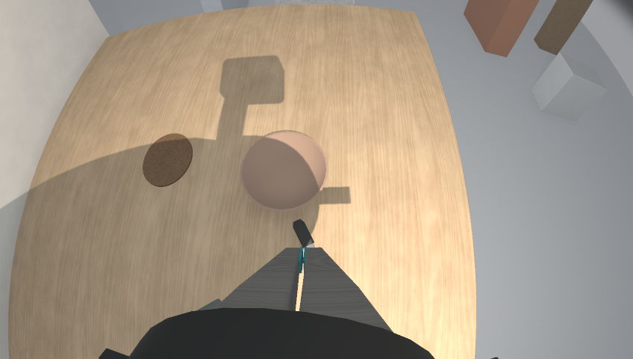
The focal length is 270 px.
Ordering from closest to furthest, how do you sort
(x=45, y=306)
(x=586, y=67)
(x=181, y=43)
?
(x=45, y=306)
(x=181, y=43)
(x=586, y=67)

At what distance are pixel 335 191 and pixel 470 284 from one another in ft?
0.766

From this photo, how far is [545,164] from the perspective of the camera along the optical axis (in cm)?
132.6

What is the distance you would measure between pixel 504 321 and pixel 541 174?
94.6 centimetres

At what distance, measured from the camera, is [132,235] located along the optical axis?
0.343 meters

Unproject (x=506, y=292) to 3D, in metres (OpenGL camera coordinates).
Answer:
(0.965, -0.574, -1.040)

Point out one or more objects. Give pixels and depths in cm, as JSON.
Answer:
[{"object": "coaster", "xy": [167, 160], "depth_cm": 39.0}, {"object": "bowl", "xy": [284, 171], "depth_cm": 37.7}, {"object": "plug", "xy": [303, 234], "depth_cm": 33.7}]

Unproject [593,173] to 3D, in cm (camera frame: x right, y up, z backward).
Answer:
(215.1, 4.9, -129.1)

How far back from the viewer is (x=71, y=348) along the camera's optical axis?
0.842ft

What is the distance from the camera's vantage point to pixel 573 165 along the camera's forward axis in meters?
1.319

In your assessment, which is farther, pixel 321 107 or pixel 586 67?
pixel 586 67

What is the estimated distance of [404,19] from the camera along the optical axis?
0.540 m

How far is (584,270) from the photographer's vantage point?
3.362 feet

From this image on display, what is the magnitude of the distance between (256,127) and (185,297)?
0.904ft

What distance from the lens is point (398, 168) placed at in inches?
14.99

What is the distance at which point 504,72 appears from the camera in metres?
1.654

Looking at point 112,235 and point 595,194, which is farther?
point 595,194

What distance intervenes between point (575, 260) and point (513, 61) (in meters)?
1.659
